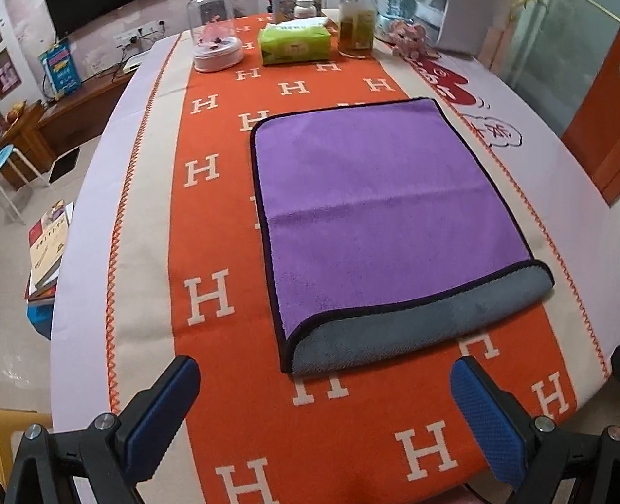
Comparing the green tissue pack at 297,43 with the orange table runner at 212,246, the nearer to the camera is the orange table runner.
The purple towel at 372,207 has a depth from the camera of 31.5 cm.
Looking at the grey underside at 410,328 and the spot at pixel 338,86, what sits nearer the lens is the grey underside at 410,328.
From the camera's viewpoint, the farther of the spot at pixel 364,199 and the pink toy at 409,39 is the pink toy at 409,39.
